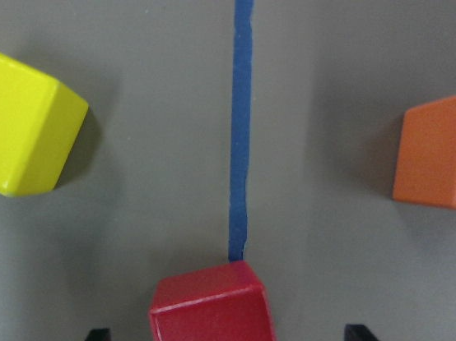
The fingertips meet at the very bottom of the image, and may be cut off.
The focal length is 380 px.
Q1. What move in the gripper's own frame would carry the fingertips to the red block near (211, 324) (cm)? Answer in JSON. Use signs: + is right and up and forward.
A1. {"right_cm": -0.5, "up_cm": 0.7, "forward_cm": -0.5}

